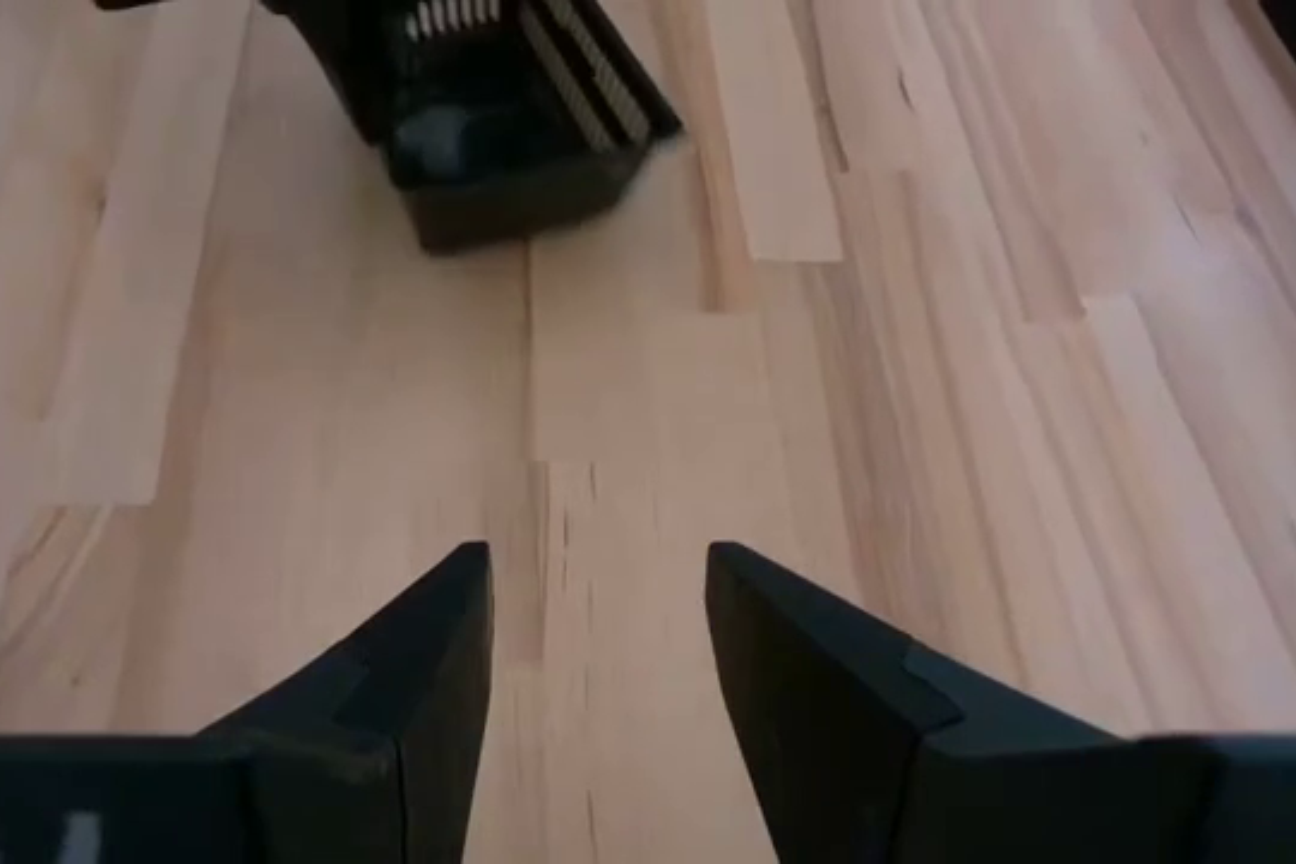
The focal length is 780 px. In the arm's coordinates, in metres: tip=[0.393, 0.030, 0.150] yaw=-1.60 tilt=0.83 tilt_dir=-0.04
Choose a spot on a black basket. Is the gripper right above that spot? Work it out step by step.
Black basket: pixel (502, 97)
Spot straight below the gripper: (566, 721)
Error right in the picture ≈ -0.027 m
Error up in the picture ≈ 0.266 m
Picture right, in the arm's axes = (cos(yaw), sin(yaw)) = (cos(-1.60), sin(-1.60)) = (-0.029, -1.000)
Picture up, in the arm's axes = (-sin(yaw), cos(yaw)) = (1.000, -0.029)
Move = error right · picture right + error up · picture up = -0.027 · (-0.029, -1.000) + 0.266 · (1.000, -0.029) = (0.267, 0.019) m
Target = tip + move = (0.393, 0.030) + (0.267, 0.019) = (0.660, 0.049) m
Distance to move = √(0.267² + 0.019²) = 0.268 m
Lined up (within 0.02 m)? 0.268 ≥ 0.02, so no
